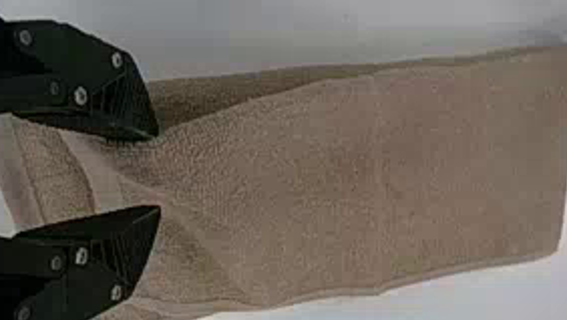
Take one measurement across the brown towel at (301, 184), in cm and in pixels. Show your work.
Physical size ≈ 16.1 cm
Edge pixels: (277, 72), (325, 294)
Apparent size = √((325 − 277)² + (294 − 72)²) = 227 px
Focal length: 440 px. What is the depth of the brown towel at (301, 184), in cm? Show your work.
Depth = focal length × physical size / apparent size = 440 × 16.1 / 227 = 31.2 cm
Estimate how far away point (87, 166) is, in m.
0.233
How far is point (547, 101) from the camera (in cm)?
32.9
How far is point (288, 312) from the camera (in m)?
0.343
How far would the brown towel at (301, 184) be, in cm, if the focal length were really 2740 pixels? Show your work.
Depth = focal length × physical size / apparent size = 2740 × 16.1 / 227 = 194.3 cm
